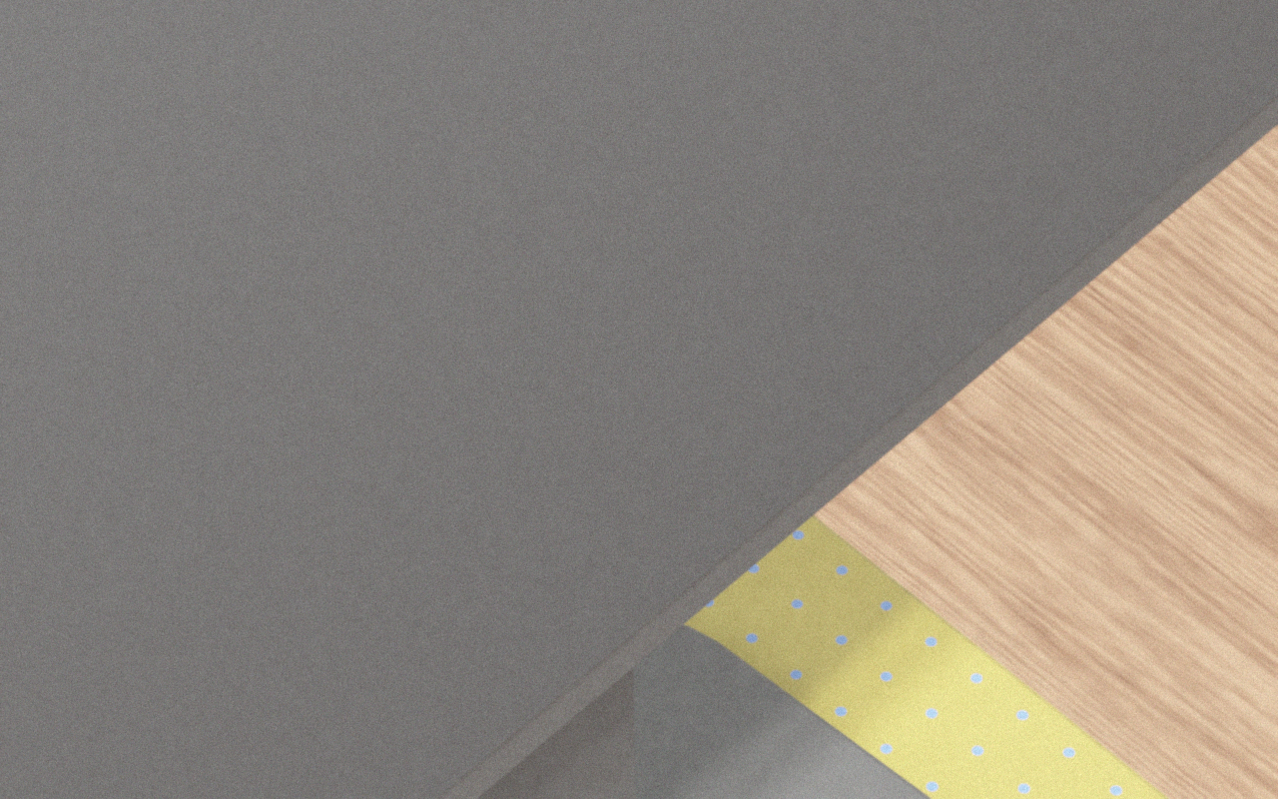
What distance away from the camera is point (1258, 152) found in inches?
92.77

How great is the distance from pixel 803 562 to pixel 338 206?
1.241ft

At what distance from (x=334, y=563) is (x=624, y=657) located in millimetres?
114

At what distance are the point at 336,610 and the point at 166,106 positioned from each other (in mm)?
141

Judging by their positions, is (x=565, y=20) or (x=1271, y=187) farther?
(x=1271, y=187)

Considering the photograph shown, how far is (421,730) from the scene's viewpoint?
877mm

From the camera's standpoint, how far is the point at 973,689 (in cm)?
110.2

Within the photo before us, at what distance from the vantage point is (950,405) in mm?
2254

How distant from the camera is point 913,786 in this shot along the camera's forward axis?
1074 millimetres

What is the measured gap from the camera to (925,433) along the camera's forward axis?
2.243m

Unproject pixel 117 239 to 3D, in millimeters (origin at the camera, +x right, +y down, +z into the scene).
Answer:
(-77, -24, 723)

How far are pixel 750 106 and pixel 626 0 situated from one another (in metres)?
0.056

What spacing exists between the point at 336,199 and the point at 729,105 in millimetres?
101

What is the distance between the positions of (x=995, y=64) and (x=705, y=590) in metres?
0.115

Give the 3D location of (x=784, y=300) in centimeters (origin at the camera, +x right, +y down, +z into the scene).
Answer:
(2.6, -1.8, 89.3)

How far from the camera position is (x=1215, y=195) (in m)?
2.338

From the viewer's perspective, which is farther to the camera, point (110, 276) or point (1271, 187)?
point (1271, 187)

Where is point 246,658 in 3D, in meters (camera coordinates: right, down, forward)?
(-0.065, 0.043, 0.817)

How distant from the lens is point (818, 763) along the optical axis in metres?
1.077

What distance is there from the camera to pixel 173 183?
726 mm

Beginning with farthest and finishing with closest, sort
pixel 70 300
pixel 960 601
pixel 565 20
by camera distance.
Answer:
pixel 960 601 > pixel 565 20 > pixel 70 300

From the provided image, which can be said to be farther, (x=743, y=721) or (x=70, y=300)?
(x=743, y=721)

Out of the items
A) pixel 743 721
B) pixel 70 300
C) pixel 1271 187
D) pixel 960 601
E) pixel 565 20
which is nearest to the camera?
pixel 70 300
